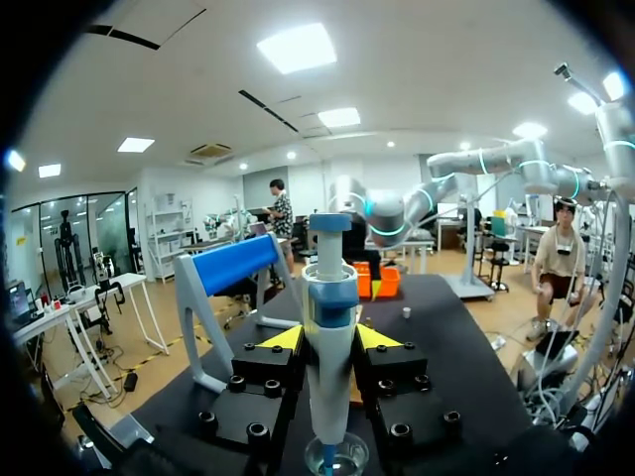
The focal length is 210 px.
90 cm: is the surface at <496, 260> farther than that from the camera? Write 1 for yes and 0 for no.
1
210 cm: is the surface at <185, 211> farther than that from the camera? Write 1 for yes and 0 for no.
1
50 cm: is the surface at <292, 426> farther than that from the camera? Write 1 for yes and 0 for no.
0
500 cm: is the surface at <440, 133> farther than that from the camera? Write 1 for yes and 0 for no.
0
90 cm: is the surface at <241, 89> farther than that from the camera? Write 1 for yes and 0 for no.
1
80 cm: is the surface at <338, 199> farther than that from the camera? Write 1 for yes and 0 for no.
0
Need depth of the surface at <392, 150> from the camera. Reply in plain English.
Its depth is about 471 cm.
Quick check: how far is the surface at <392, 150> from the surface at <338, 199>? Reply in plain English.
My estimate is 505 cm.
